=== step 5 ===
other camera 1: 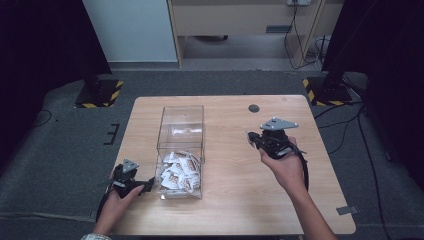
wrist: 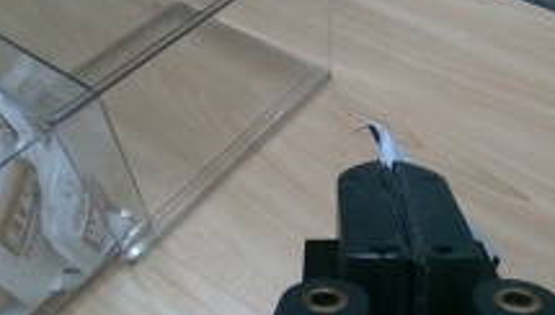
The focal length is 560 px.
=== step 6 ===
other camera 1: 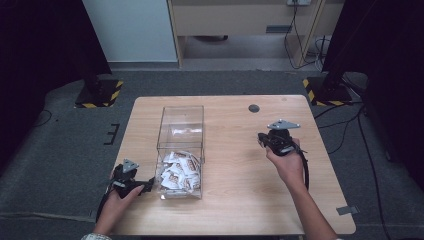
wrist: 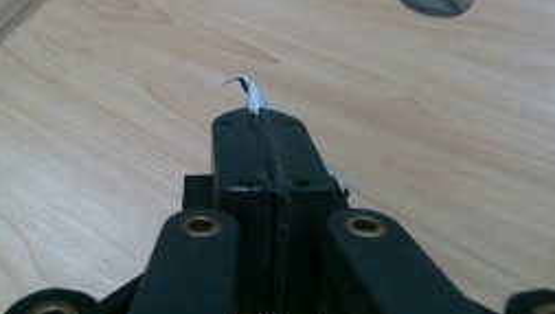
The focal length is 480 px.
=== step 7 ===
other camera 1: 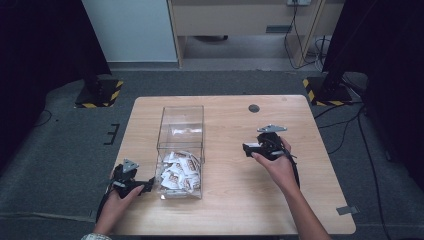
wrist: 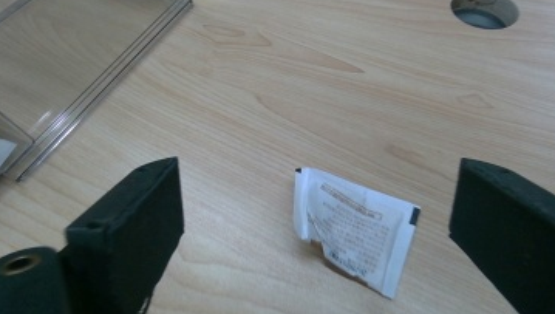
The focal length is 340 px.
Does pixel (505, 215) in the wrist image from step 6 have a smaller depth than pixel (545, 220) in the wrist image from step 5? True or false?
true
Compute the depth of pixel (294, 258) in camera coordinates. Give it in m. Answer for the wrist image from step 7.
0.168
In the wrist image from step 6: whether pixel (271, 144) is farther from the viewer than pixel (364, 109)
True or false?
false
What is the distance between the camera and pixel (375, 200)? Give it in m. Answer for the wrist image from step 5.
0.098
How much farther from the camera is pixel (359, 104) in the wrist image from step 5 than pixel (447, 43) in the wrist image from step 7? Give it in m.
0.139
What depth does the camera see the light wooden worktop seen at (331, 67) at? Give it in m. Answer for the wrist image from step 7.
0.234
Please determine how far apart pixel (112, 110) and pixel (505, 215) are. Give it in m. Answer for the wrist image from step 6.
0.195
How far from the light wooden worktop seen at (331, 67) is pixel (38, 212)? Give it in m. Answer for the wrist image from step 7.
0.202
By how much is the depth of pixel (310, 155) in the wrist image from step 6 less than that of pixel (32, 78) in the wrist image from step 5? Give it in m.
0.155
